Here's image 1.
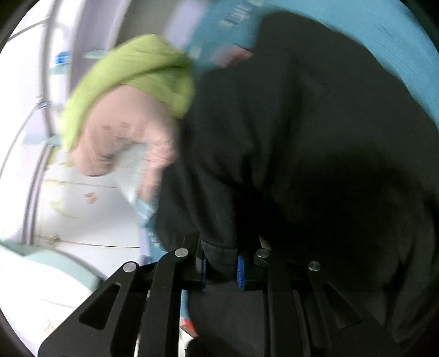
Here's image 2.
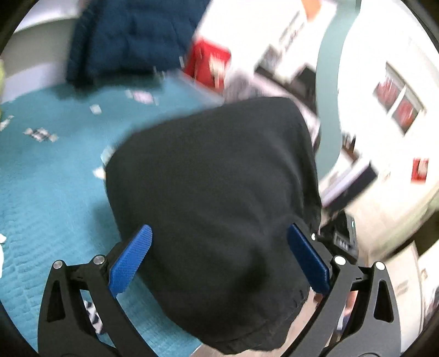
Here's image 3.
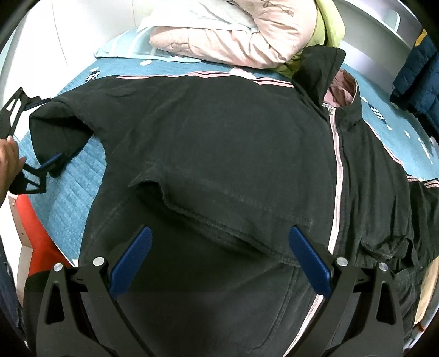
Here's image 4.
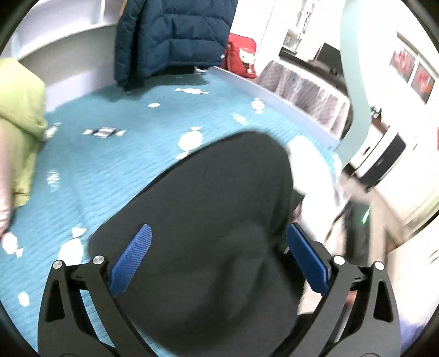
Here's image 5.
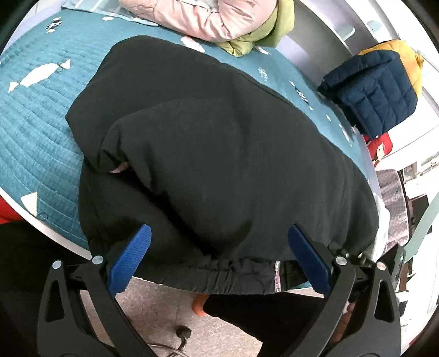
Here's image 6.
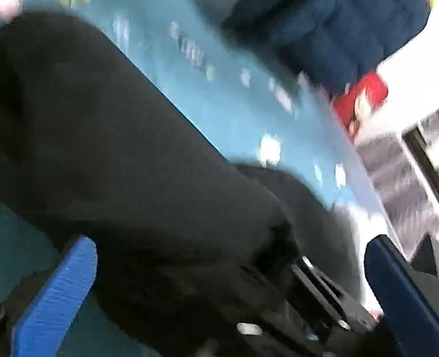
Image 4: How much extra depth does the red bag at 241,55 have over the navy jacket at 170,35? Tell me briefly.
65.9 cm more distance.
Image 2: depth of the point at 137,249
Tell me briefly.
Looks like 8.8 cm.
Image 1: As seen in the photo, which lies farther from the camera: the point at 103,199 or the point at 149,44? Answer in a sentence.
The point at 103,199 is further away.
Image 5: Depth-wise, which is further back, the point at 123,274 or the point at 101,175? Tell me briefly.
The point at 101,175.
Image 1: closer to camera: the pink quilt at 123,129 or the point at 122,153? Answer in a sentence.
That's the pink quilt at 123,129.
